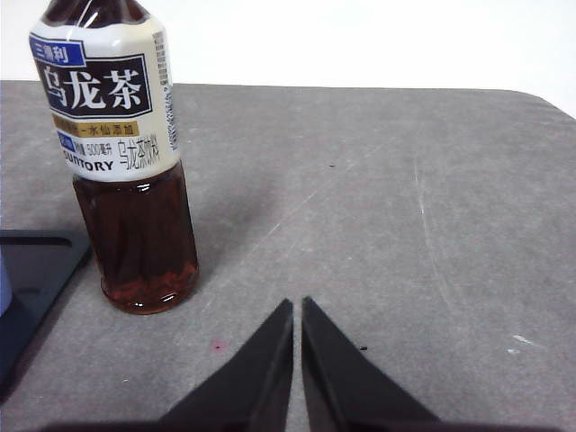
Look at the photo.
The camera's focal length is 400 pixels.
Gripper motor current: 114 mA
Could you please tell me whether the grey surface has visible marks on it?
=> Yes, it does.
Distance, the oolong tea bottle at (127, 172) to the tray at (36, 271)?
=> 14.1 centimetres
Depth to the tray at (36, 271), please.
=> 29.1 centimetres
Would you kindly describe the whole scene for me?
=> A bottle of dark oolong tea with a mostly white label stands on a scuffed grey surface, towards the left. Beside it, at the left edge, is part of a dark, tray-like object with something blue on it. Dark gripper fingers reach in from the bottom, and the background is plain and pale.
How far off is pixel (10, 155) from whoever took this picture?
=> 44.2 centimetres
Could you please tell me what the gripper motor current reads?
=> The gripper motor current reads 114 mA.
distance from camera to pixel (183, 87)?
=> 65.0 centimetres
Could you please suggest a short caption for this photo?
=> Bottled drink on a worn grey tabletop
